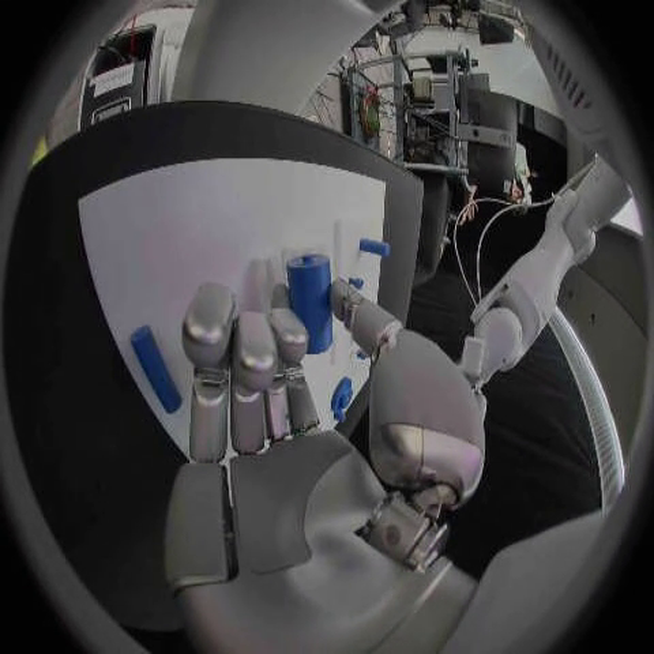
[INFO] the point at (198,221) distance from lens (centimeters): 9.5
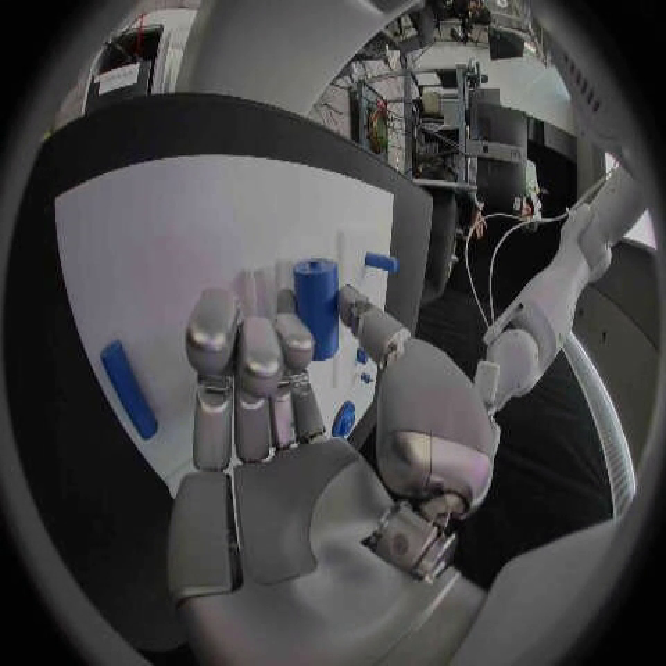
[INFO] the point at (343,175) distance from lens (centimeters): 17.0
